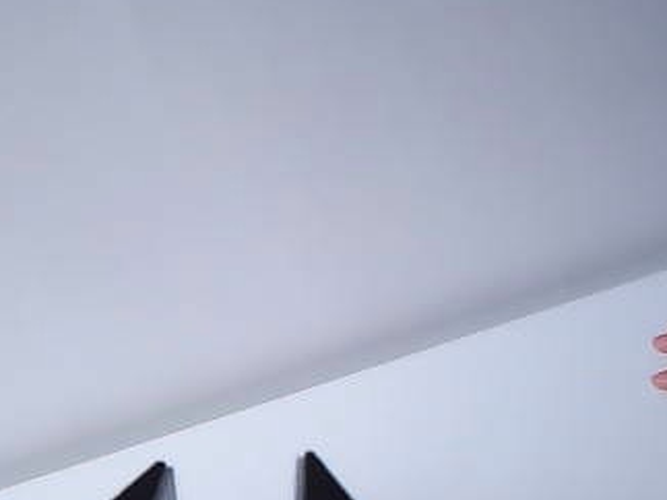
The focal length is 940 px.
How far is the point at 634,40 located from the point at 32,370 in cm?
49.8

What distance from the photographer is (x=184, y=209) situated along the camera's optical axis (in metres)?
0.670

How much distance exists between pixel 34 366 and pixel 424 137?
13.60 inches

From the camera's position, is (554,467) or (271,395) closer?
(554,467)

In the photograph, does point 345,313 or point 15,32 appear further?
point 345,313

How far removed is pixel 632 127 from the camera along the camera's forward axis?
673 millimetres

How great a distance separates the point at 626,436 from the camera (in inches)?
21.01

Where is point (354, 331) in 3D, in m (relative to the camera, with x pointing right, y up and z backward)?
(0.016, -0.064, -0.731)

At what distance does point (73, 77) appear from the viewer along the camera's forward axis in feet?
2.022

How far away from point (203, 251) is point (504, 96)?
238mm

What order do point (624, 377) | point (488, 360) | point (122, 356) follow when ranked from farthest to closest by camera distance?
1. point (122, 356)
2. point (488, 360)
3. point (624, 377)

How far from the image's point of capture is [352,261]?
2.305 ft

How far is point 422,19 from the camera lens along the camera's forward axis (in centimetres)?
62.5

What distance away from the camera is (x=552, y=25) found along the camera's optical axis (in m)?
0.635

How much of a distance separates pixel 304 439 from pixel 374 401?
0.056 metres

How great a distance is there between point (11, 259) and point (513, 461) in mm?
380

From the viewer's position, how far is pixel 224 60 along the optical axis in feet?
2.044

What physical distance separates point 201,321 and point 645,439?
13.23 inches

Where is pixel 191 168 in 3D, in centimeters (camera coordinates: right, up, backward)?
(-9.9, 5.7, -65.5)

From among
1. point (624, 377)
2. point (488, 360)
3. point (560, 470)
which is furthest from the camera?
point (488, 360)

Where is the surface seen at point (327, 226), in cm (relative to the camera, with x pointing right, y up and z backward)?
(-0.5, 1.7, -68.8)

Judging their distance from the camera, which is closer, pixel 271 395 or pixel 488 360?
pixel 488 360

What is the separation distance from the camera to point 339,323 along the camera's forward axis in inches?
28.61
